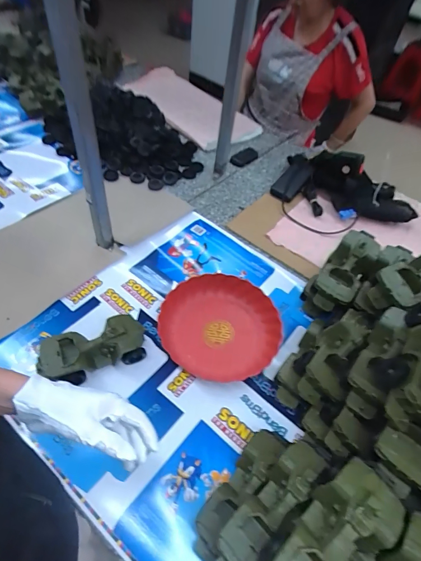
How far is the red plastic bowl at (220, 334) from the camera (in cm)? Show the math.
Opposite edges: (157, 329), (282, 329)
Real size ≈ 25.8 cm
Apparent size = 282 - 157 = 125 px
Focal length ≈ 340 px
Distance = focal length * real size / apparent size = 340 * 25.8 / 125 = 70.2 cm
